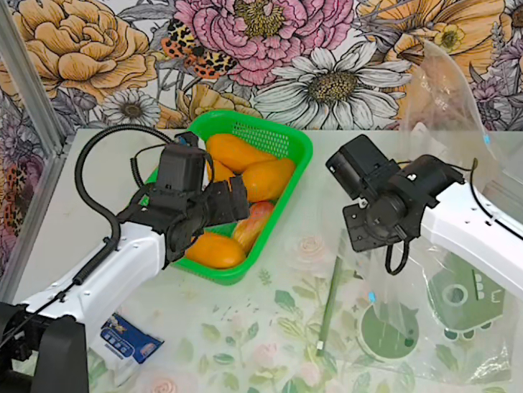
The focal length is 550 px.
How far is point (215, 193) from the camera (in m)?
0.83
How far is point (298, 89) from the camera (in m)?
1.18
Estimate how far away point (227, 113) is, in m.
1.20
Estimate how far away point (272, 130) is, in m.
1.14
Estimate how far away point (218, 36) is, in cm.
107.6
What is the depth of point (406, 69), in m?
1.14
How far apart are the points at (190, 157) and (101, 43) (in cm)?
51.3
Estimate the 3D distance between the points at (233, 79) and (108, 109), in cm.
30.0
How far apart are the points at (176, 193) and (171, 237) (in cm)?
6.8
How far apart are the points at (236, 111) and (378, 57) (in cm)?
33.2
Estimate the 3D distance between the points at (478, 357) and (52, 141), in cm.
100.6
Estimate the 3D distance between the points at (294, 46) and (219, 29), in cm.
15.1
